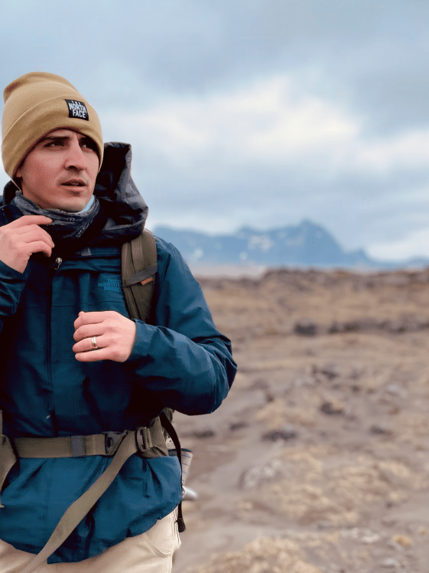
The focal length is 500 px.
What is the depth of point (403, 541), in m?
5.172
